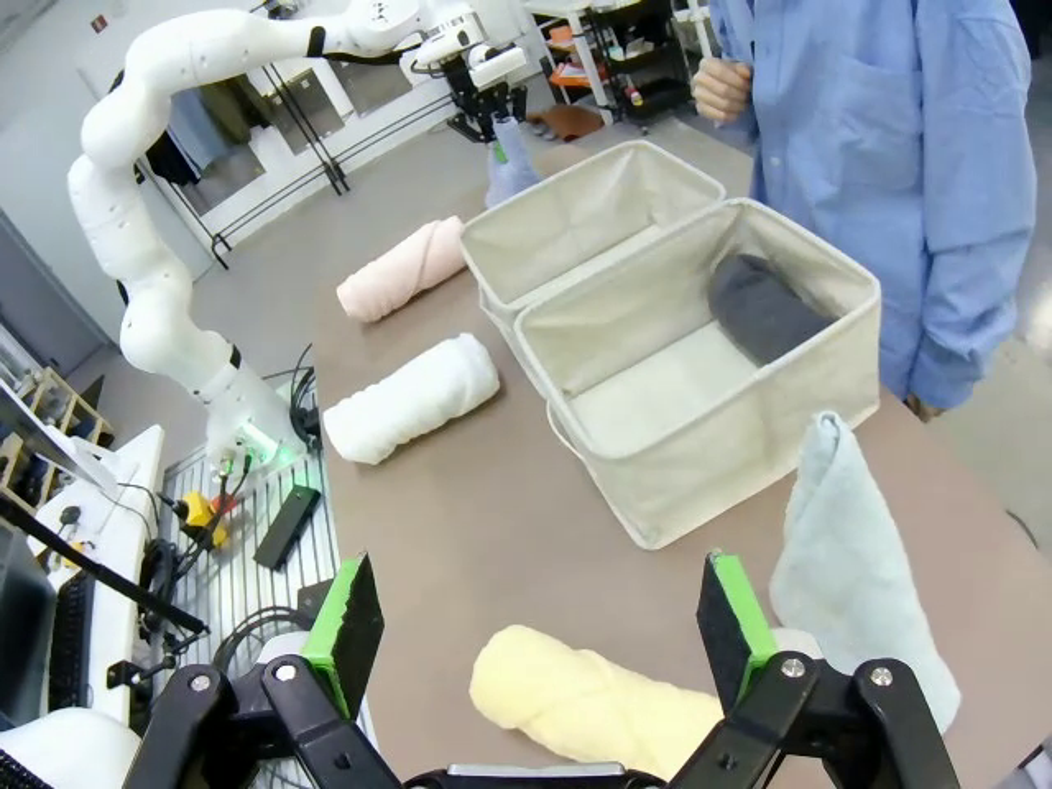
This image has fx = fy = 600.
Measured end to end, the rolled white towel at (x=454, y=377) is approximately 208 millimetres.
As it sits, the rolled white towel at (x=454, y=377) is 76 millimetres tall.
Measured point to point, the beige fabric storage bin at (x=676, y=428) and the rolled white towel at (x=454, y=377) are 318 millimetres apart.
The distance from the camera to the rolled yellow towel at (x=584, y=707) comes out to 379 millimetres.
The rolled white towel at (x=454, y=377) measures 80 millimetres across.
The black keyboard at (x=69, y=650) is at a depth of 797 millimetres.
